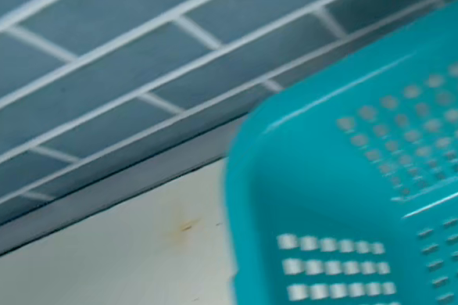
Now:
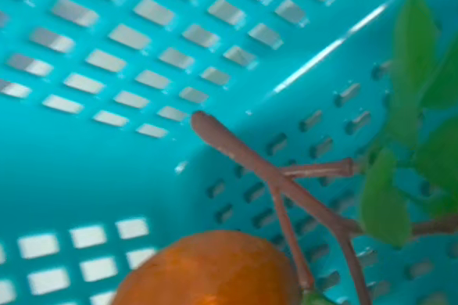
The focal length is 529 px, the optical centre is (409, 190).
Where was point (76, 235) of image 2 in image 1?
[359, 244]
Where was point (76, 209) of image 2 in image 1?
[359, 229]
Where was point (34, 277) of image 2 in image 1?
[346, 263]
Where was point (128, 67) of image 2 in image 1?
[428, 154]
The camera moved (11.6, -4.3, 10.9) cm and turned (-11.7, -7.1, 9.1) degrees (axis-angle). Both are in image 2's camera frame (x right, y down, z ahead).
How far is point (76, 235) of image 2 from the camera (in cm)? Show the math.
Match in image 1: (359, 244)
Lens distortion: small
Corrected for the turn = (359, 244) rotated by (11.7, 7.1, -9.1) degrees = (425, 138)
Parallax in x = 425 − 76 = 349 px
Pixels from centre = 425 − 409 = 16 px
Depth = (focal length × move right − pixels from centre × move ahead) ÷ parallax = (529 × 11.6 − 16 × 10.9) ÷ 349 = (6136.4 − 174.4) ÷ 349 = 5962 ÷ 349 = 17.1 cm
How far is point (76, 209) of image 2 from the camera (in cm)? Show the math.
Match in image 1: (359, 229)
Lens distortion: small
Corrected for the turn = (359, 229) rotated by (11.7, 7.1, -9.1) degrees = (423, 123)
Parallax in x = 423 − 76 = 347 px
Pixels from centre = 423 − 409 = 14 px
Depth = (focal length × move right − pixels from centre × move ahead) ÷ parallax = (529 × 11.6 − 14 × 10.9) ÷ 347 = (6136.4 − 152.6) ÷ 347 = 5983.8 ÷ 347 = 17.2 cm
